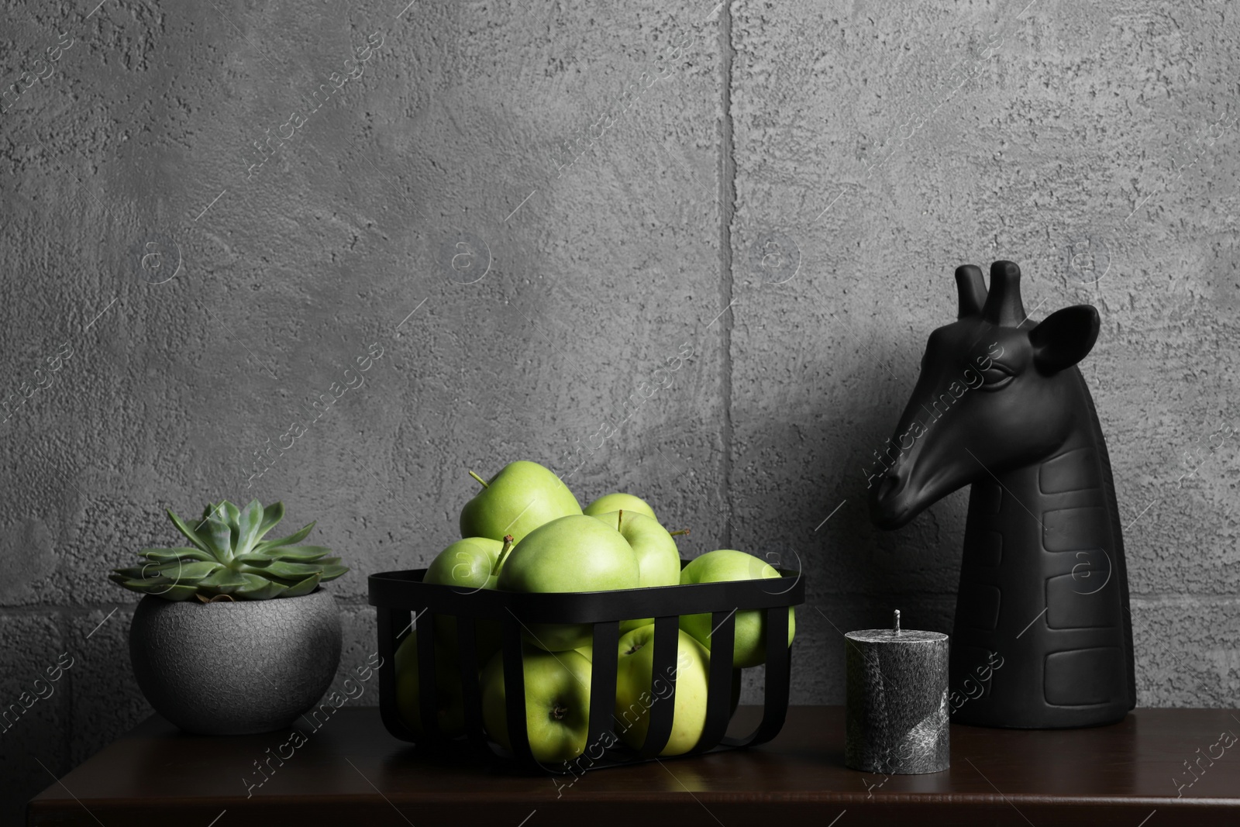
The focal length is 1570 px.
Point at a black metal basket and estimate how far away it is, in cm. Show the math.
Position in the image: (603, 676)
Edges: (380, 653), (789, 657)
Span in pixels = √((789 - 380)² + (657 - 653)²) = 409 px
True span ≈ 23.0 cm
Depth = focal length × true span / span in pixels = 1570 × 23.0 / 409 = 88.3 cm
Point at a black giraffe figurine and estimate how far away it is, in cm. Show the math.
Position in the image: (1017, 511)
Edges: (973, 266), (1054, 727)
Span in pixels = √((1054 - 973)² + (727 - 266)²) = 468 px
True span ≈ 29.5 cm
Depth = focal length × true span / span in pixels = 1570 × 29.5 / 468 = 99.0 cm
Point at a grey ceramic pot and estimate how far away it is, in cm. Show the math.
Position in the image: (235, 659)
Edges: (134, 665), (338, 652)
Span in pixels = √((338 - 134)² + (665 - 652)²) = 204 px
True span ≈ 12.4 cm
Depth = focal length × true span / span in pixels = 1570 × 12.4 / 204 = 95.4 cm
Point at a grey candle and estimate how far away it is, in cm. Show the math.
Position in the image: (897, 701)
Edges: (896, 611), (899, 774)
Span in pixels = √((899 - 896)² + (774 - 611)²) = 163 px
True span ≈ 9.0 cm
Depth = focal length × true span / span in pixels = 1570 × 9.0 / 163 = 86.7 cm
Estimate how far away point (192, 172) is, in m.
1.143
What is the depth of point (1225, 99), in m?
1.143
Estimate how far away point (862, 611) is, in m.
1.126
